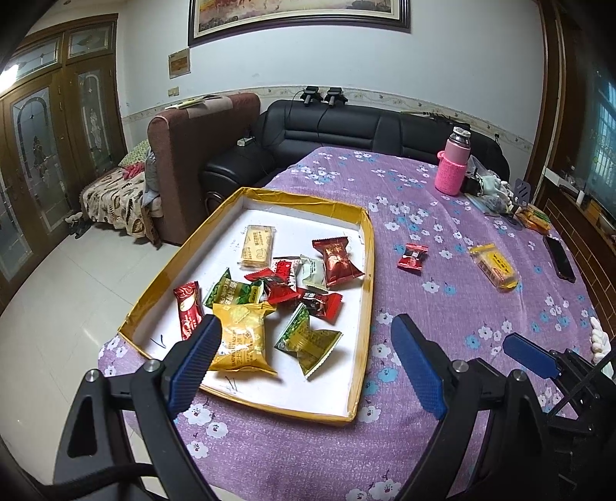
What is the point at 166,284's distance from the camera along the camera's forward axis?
239mm

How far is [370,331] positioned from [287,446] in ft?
0.490

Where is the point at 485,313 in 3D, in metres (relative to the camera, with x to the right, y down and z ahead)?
(0.252, 0.082, 0.255)

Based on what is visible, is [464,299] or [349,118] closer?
[464,299]

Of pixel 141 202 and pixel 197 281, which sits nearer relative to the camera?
pixel 197 281

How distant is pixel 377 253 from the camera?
345mm

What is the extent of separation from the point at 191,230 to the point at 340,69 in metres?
1.522

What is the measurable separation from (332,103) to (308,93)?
183 mm

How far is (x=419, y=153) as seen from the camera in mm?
1298

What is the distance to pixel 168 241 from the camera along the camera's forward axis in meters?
1.460

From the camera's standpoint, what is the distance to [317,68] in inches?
52.65

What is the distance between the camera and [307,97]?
1.384 metres

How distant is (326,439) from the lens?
15.2 cm

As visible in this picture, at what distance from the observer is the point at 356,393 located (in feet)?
0.523

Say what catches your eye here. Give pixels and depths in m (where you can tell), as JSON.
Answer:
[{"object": "knitted sleeve", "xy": [454, 162], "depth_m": 0.472}, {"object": "yellow biscuit pack", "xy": [495, 267], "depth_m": 0.300}, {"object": "shallow yellow-rimmed box", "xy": [368, 246], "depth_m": 0.309}, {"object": "small red candy packet", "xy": [413, 257], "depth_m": 0.319}, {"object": "phone", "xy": [559, 256]}]

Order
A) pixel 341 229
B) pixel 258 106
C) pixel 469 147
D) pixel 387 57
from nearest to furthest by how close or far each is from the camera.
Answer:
pixel 341 229
pixel 469 147
pixel 387 57
pixel 258 106

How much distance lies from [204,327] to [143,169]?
2.161 metres

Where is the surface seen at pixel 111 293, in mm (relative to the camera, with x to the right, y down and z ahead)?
(-1238, 252, 1127)
